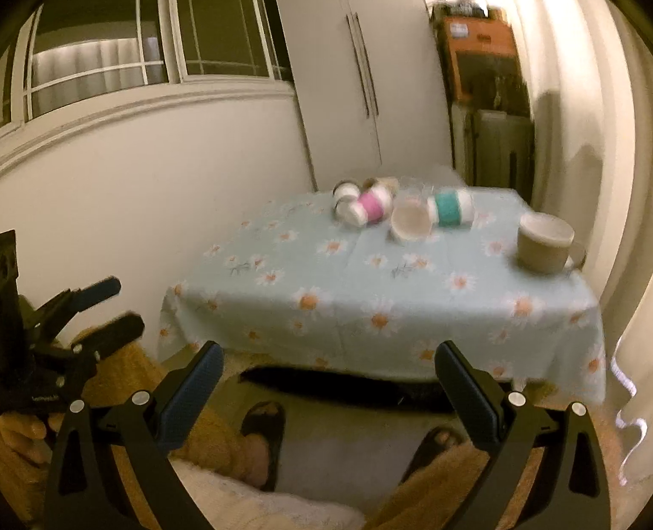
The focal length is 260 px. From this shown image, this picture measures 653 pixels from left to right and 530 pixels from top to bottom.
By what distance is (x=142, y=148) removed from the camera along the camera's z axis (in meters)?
0.647

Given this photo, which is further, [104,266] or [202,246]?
[202,246]

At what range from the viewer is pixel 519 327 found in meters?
0.274

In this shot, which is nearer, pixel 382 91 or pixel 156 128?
pixel 156 128

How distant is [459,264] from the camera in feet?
1.226

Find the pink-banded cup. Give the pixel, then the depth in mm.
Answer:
(372,205), 523 mm

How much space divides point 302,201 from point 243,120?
74.3 cm

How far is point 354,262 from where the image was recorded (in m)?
0.437

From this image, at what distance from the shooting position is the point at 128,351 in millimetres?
251

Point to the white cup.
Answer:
[410,222]

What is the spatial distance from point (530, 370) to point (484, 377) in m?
0.376

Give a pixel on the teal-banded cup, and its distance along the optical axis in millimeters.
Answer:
(448, 207), 456 millimeters

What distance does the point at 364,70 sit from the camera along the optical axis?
4.407 feet

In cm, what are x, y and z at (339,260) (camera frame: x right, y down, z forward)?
(2.3, -0.7, 44.9)

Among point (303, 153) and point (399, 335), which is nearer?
point (399, 335)

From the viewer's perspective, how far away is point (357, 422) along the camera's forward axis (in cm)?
57.2

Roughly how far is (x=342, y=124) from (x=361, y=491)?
6.227 feet

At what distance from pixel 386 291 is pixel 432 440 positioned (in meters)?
0.399

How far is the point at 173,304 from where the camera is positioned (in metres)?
0.496

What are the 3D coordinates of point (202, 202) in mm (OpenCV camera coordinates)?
(-496, -256, 951)
